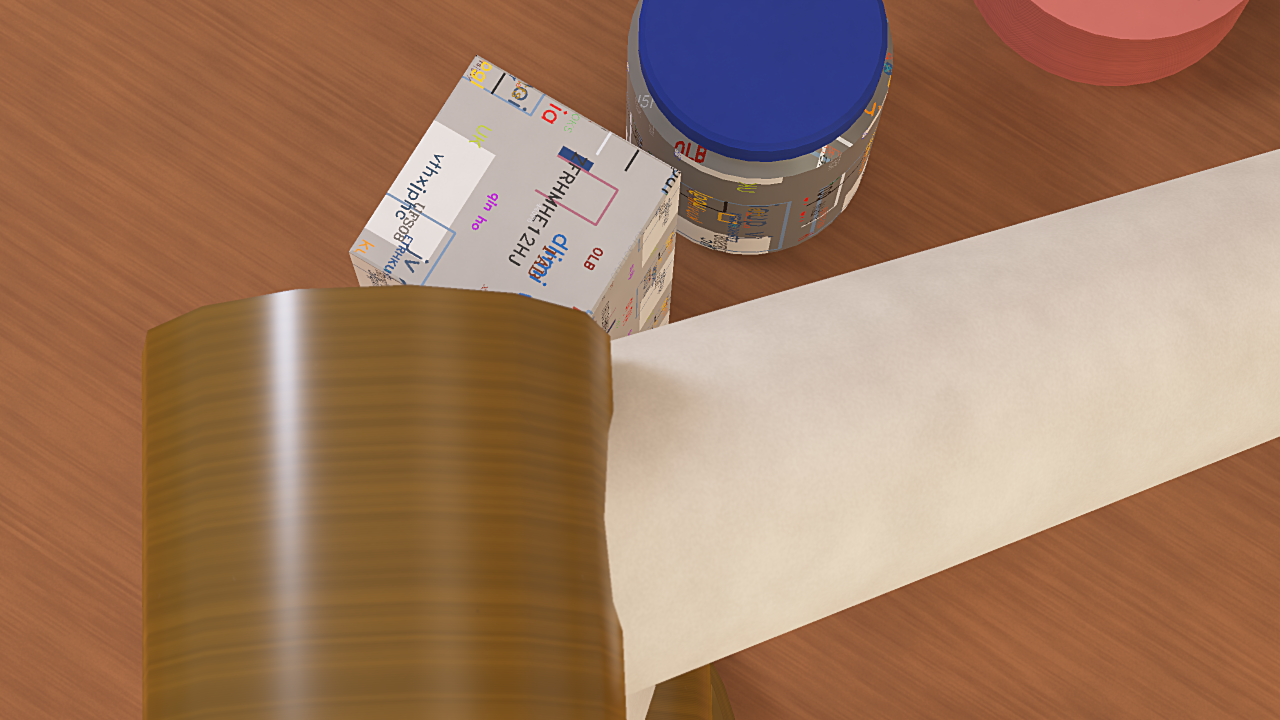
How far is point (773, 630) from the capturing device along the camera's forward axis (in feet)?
2.027

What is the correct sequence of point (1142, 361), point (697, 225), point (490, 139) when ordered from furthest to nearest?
point (697, 225), point (490, 139), point (1142, 361)

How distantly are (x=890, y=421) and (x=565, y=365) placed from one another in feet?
0.308

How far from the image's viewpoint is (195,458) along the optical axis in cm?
54.4

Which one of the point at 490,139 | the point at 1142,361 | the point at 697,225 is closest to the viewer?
the point at 1142,361

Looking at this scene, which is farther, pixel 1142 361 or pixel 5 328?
pixel 5 328

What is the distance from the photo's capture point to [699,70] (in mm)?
884

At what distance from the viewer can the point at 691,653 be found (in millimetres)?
597

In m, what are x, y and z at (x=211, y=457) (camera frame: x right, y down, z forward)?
(-0.082, 0.019, 0.541)

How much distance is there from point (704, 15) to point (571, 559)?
37.2cm

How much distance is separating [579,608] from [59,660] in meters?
0.449

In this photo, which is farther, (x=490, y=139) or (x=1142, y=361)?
(x=490, y=139)

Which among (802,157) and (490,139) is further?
(802,157)

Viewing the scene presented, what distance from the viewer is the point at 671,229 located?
85.3cm

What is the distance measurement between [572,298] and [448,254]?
37 millimetres

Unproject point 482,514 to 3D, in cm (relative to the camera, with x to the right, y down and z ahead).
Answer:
(-3.0, 2.9, 53.5)

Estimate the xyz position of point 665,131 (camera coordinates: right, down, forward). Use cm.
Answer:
(0.8, -7.3, 89.8)

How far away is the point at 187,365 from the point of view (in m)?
0.551

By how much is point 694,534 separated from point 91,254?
1.507ft

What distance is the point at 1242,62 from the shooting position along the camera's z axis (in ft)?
3.306

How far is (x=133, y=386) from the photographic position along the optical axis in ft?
3.201

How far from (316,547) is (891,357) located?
0.158 m

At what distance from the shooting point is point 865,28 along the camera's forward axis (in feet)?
2.912
